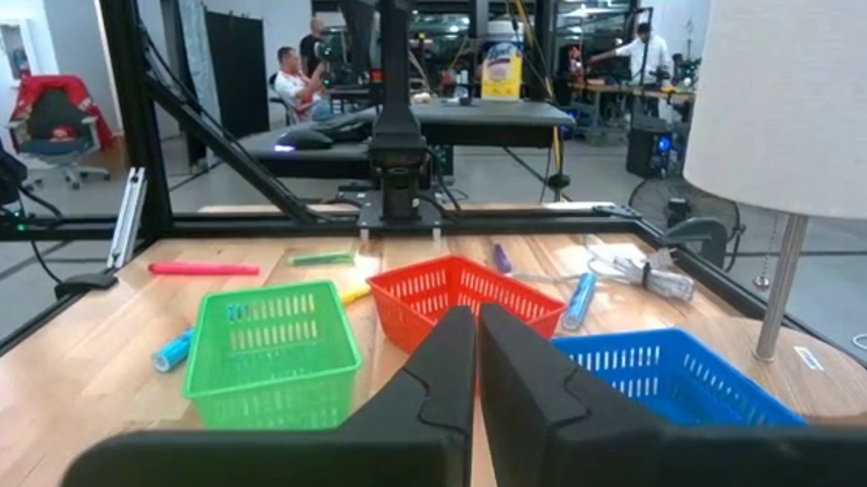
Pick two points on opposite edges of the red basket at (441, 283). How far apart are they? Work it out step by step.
Actual size ≈ 14.8 cm
Opposite edges: (377, 309), (540, 293)
Size in the image = √((540 − 377)² + (309 − 293)²) = 164 px
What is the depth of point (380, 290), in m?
0.450
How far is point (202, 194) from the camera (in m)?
4.019
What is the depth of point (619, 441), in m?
0.046
